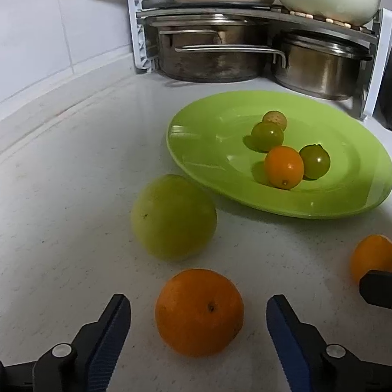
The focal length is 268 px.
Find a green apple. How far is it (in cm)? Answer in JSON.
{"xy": [173, 216], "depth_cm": 13.7}
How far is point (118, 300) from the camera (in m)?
0.103
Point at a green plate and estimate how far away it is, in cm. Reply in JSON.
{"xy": [353, 197], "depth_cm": 17.6}
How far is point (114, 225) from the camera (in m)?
0.186
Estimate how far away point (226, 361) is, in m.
0.123
